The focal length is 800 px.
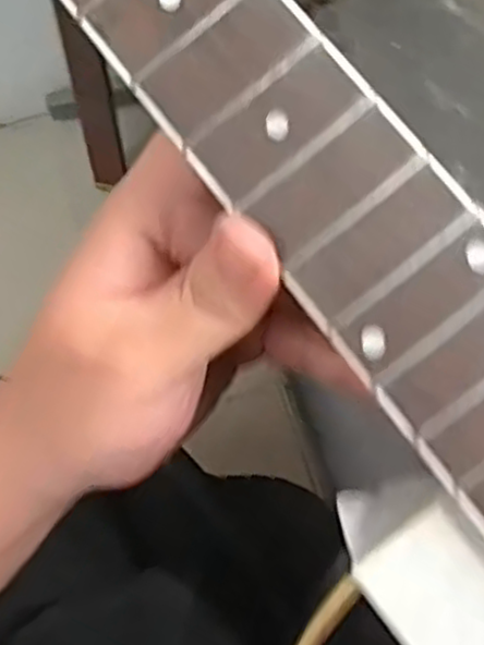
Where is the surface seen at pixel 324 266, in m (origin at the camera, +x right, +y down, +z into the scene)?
(0.023, -0.016, 0.219)

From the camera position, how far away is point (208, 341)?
23.8 cm

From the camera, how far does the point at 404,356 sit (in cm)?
21.8

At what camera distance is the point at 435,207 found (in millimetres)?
214

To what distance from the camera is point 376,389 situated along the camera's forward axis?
0.220 metres

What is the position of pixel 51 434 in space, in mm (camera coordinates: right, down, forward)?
(-59, 33, 257)

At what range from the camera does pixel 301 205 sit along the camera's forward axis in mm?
218

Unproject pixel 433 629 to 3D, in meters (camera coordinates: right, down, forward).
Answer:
(0.052, 0.082, 0.227)

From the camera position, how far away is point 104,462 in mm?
261

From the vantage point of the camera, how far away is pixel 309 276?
8.66 inches

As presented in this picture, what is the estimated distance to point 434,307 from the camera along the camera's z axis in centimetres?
21.7

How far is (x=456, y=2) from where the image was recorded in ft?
1.669

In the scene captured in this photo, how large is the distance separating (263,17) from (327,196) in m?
0.053
